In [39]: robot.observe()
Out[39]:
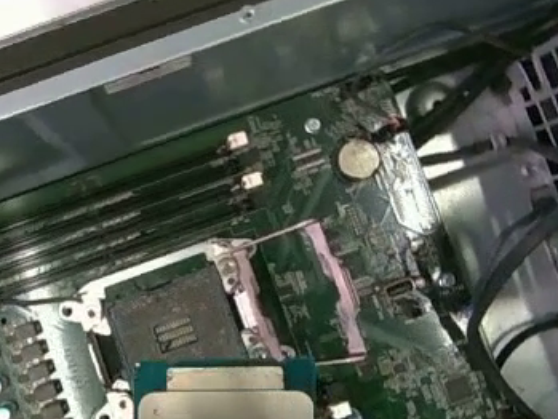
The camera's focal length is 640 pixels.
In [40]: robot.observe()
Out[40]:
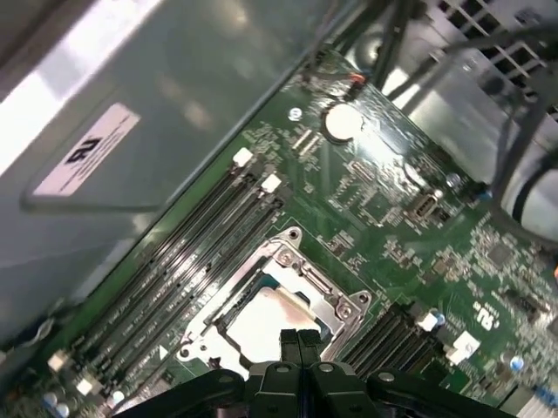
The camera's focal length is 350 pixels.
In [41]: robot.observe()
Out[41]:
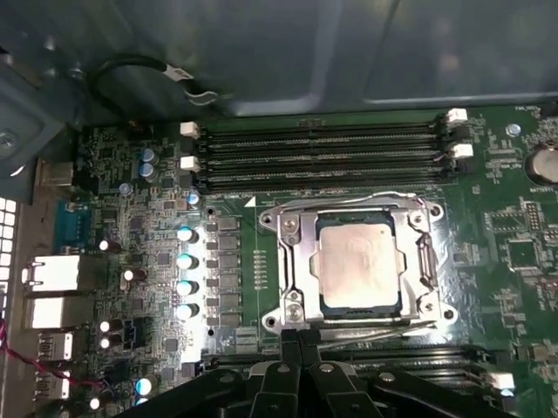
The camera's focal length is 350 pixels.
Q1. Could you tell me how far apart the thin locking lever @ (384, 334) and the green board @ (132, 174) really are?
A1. about 16.7 cm

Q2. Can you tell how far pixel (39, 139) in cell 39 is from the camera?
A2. about 24.1 cm

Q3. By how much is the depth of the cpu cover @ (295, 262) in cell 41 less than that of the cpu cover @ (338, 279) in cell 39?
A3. 13.5 cm

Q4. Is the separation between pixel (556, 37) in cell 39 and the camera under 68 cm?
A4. yes

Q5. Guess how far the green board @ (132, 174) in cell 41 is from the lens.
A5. about 20.3 cm

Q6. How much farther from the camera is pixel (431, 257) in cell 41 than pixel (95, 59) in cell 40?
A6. 13.2 cm

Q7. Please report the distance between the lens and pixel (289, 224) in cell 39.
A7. about 31.9 cm

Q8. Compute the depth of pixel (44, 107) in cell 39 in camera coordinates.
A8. about 16.7 cm

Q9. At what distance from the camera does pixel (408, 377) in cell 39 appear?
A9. about 32.1 cm

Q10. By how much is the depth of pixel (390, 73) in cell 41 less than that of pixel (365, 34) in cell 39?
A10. 8.4 cm

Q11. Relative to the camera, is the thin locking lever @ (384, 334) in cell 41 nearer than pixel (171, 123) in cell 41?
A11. yes

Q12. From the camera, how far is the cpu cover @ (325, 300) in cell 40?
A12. about 19.9 cm

